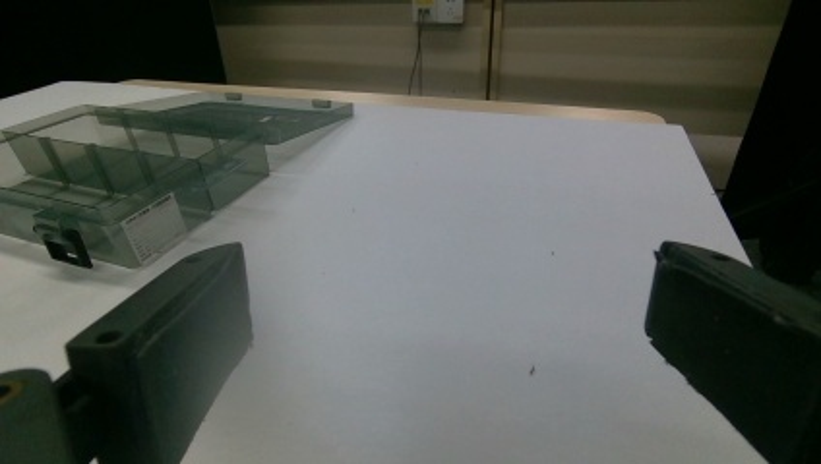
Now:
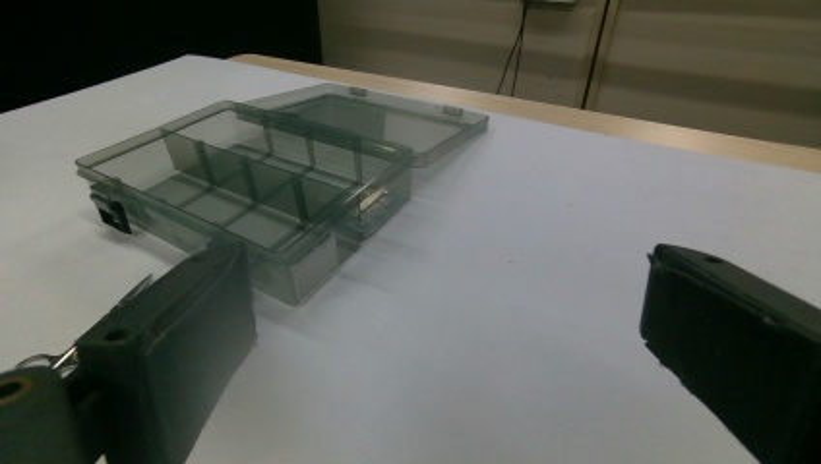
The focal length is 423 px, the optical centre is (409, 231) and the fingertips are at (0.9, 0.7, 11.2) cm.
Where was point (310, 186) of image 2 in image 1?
[157, 161]
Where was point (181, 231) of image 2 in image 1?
[11, 214]
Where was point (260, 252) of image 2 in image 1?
[84, 211]
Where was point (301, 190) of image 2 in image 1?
[150, 169]
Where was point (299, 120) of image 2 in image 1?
[158, 116]
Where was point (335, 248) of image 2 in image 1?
[179, 213]
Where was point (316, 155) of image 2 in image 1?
[180, 150]
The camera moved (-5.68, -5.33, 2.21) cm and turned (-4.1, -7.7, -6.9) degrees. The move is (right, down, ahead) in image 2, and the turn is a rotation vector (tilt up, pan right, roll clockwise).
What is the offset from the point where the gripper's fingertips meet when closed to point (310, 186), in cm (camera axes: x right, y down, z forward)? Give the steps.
Match in image 1: (157, 161)
Lens distortion: small
With the camera's turn undone = (157, 161) rotated by (4.1, 7.7, 6.9) degrees = (236, 110)
Shift in y = 110 - 186 = -76 px
Pixels from centre = 110 - 231 = -121 px
Depth = (focal length × move down - pixels from centre × move ahead) / shift = (423 × (-5.33) - (-121) × 2.21) / (-76) = (-2254.59 - (-267.41)) / (-76) = -1987.18 / (-76) = 26.1 cm
Right of the camera = (x - centre x) × depth / focal length = (310 - 409) × 26.1 / 423 = -6.1 cm
Down from the camera = (y - centre y) × depth / focal length = (186 - 231) × 26.1 / 423 = -2.8 cm
From the fingertips = (right, down, depth) - fingertips = (-6.1, -2.8, 26.1) - (0.9, 0.7, 11.2) = (-7.0, -3.5, 14.9) cm
Between the fingers? no
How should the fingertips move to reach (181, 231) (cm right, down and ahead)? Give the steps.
Match in image 1: (11, 214)
Lens distortion: small
With the camera's turn undone = (11, 214) rotated by (4.1, 7.7, 6.9) degrees = (110, 147)
Shift in y = 147 - 231 = -84 px
Pixels from centre = 147 - 231 = -84 px
Depth = (focal length × move down - pixels from centre × move ahead) / shift = (423 × (-5.33) - (-84) × 2.21) / (-84) = (-2254.59 - (-185.64)) / (-84) = -2068.95 / (-84) = 24.6 cm
Right of the camera ≈ -13.5 cm
Down from the camera ≈ 0.0 cm
From the fingertips = (right, down, depth) - fingertips = (-13.5, 0.0, 24.6) - (0.9, 0.7, 11.2) = (-14.4, -0.7, 13.4) cm
Between the fingers? no
